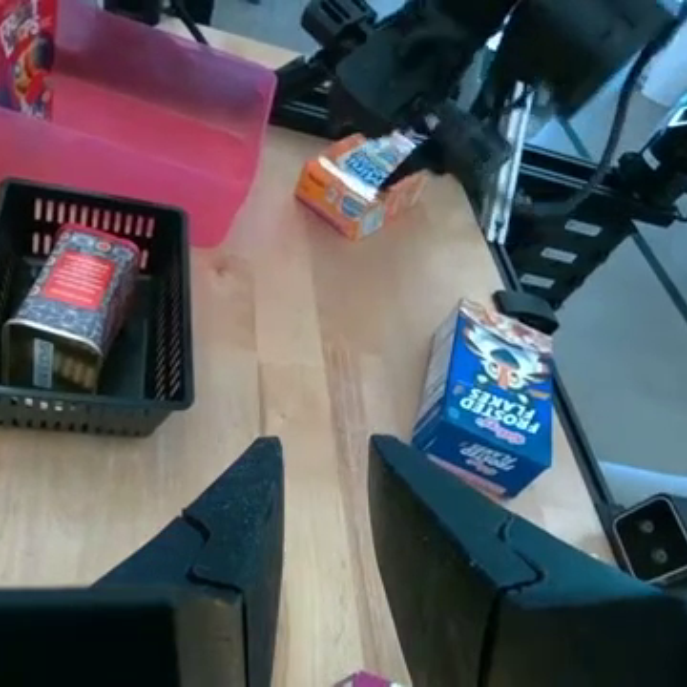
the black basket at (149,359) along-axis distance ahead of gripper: 24.7 centimeters
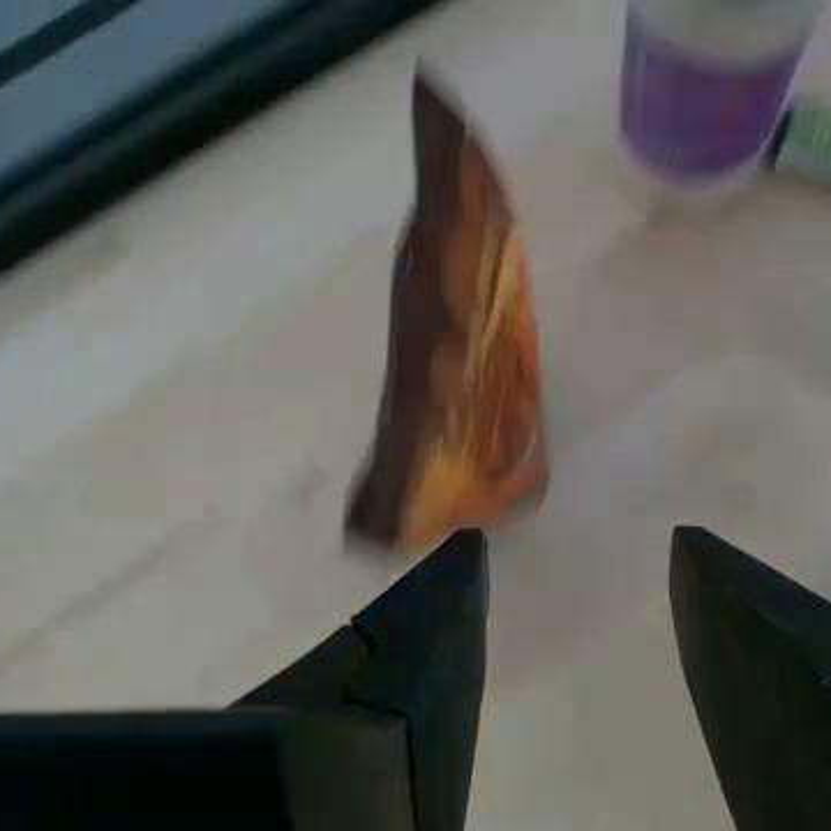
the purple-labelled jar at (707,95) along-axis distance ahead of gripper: 10.4 centimeters
